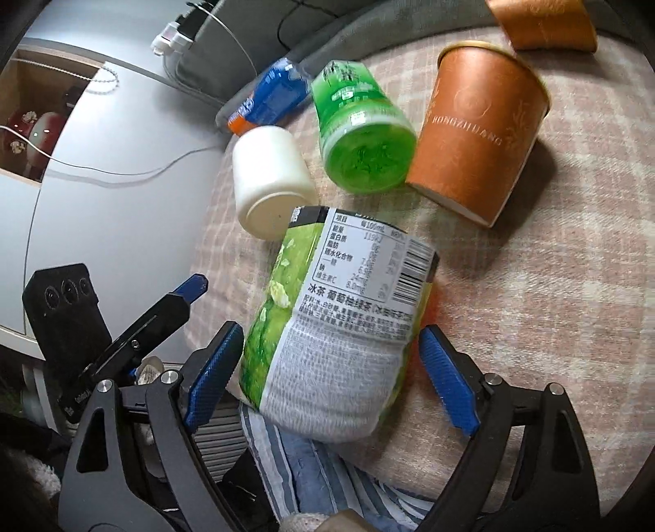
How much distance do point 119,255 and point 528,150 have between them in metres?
0.58

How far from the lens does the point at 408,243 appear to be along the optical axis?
94 mm

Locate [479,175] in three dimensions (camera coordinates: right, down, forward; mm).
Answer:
(64, -36, 89)

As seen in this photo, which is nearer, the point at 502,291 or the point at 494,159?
the point at 494,159

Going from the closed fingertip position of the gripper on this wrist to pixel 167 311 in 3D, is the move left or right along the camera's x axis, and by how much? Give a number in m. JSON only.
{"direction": "left", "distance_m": 0.087}

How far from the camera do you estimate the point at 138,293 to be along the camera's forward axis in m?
0.40

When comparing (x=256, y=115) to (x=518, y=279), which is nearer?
(x=518, y=279)

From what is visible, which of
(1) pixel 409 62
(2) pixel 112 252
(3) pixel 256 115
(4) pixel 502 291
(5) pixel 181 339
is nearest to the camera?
(4) pixel 502 291

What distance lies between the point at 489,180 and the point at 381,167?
0.08 metres

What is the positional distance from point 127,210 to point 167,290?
0.19m

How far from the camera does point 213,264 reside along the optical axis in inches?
13.93

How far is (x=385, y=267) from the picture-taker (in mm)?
91

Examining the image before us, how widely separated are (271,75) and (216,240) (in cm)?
25.5

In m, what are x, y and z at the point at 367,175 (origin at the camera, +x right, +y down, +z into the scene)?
(0.026, -0.055, 0.157)

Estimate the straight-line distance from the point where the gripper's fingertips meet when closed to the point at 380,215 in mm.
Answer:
91

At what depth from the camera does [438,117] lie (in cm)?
9.6

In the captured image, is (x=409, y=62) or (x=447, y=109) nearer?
(x=447, y=109)

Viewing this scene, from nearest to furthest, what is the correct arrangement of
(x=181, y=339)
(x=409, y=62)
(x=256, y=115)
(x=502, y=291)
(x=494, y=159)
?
(x=494, y=159)
(x=502, y=291)
(x=409, y=62)
(x=256, y=115)
(x=181, y=339)

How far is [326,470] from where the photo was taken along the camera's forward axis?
0.17 m

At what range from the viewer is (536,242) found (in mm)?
100

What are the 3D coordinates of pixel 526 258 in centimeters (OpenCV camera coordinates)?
(10.4, -0.1, 10.3)

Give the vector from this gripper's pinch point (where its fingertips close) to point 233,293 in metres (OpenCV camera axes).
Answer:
(-0.116, 0.005, 0.160)

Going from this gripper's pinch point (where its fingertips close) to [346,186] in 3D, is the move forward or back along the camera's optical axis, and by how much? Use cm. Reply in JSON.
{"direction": "forward", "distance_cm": 3.6}

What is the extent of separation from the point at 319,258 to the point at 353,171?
0.08 metres

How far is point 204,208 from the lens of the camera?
507mm

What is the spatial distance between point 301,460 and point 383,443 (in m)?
0.12

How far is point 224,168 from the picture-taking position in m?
0.43
